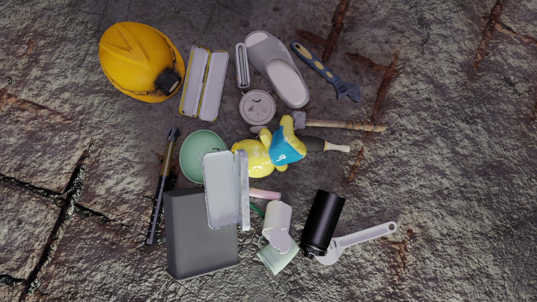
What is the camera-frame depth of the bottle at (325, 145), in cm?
114.9
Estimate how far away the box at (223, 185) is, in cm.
98.9
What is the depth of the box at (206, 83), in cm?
111.0
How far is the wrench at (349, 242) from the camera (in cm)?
117.8
